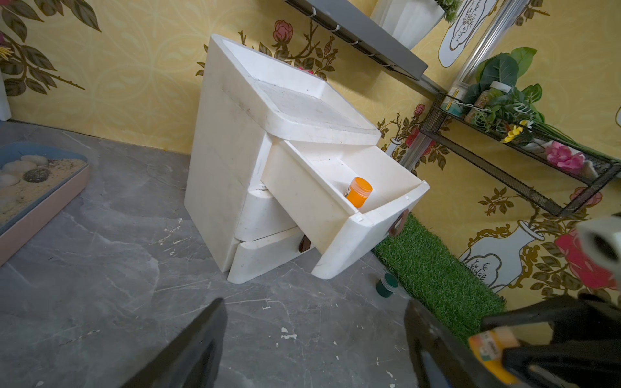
I'd like the distance from the camera to the spot at pixel (569,321). (Unit: millimeters) A rough figure will do. Answer: It's about 166mm away.
I'd like the distance from the camera to the spot at pixel (223,56). (Unit: millimeters) A rough figure will do. Answer: It's about 274mm away.
I'd like the distance from the camera to the spot at pixel (82,111). (Unit: millimeters) A rough figure will do. Answer: It's about 448mm away.
I'd like the distance from the camera to the spot at pixel (109,264). (Unit: millimeters) A rough figure will do. Answer: It's about 284mm away.
